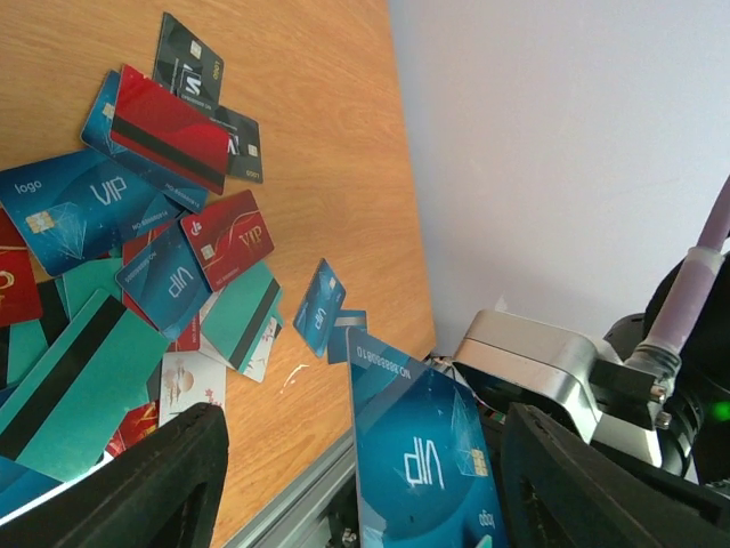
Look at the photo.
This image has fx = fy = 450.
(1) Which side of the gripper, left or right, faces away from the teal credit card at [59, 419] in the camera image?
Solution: Right.
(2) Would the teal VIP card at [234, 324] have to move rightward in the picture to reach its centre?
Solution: Yes.
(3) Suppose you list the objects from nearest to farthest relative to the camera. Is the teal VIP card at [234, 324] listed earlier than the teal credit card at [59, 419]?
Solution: No.
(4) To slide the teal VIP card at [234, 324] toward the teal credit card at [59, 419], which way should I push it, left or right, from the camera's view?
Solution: Left.
